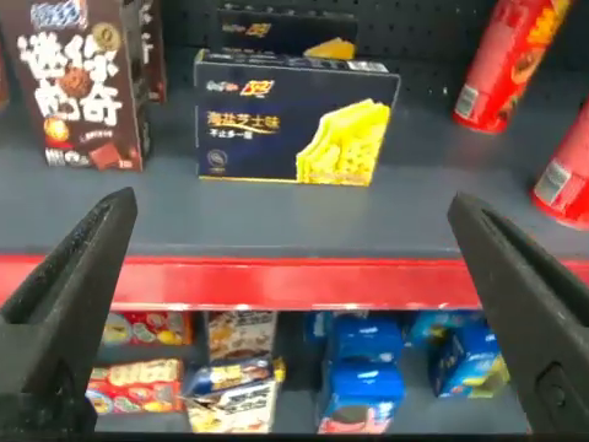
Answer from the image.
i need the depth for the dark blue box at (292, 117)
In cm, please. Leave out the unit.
33.9

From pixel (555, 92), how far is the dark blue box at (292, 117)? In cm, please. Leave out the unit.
43.8

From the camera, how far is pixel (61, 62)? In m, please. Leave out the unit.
0.303

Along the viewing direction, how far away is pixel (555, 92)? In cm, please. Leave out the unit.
57.7

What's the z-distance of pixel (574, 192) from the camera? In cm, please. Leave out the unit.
37.9

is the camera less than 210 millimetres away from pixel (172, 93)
nope

